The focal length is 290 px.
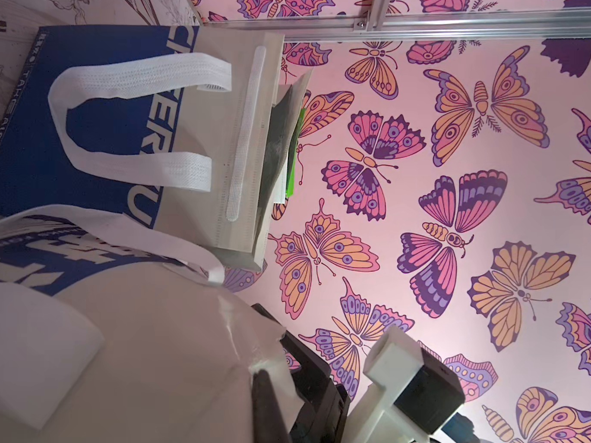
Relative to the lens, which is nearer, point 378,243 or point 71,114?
point 71,114

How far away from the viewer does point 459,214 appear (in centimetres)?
66.9

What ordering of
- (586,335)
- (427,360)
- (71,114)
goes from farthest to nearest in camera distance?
(586,335) > (71,114) > (427,360)

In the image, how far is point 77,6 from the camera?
32.2cm

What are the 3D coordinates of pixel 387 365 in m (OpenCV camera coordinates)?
(0.053, 0.080, 0.183)

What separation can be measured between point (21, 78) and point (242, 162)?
9.93 inches

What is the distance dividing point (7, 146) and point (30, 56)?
0.098 metres

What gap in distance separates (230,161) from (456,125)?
59.9 centimetres

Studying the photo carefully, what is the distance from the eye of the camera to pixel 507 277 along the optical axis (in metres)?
0.658

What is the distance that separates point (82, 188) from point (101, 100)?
0.078 meters

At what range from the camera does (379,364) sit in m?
0.186

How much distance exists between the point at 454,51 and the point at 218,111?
0.638 metres

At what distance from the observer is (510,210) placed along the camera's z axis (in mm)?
661

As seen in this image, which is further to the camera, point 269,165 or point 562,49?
point 562,49

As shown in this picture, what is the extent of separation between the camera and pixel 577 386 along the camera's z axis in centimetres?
64.1

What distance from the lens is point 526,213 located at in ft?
2.163

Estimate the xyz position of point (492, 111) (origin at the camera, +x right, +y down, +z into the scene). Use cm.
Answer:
(39.7, -21.3, 67.0)

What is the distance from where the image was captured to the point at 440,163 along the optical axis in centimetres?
67.5

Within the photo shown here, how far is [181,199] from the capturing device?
0.763 feet

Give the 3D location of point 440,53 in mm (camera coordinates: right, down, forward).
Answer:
(302, -339, 681)

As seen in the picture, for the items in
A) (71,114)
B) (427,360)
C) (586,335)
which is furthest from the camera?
(586,335)

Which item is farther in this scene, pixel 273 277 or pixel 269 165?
pixel 273 277

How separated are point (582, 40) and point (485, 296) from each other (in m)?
0.506
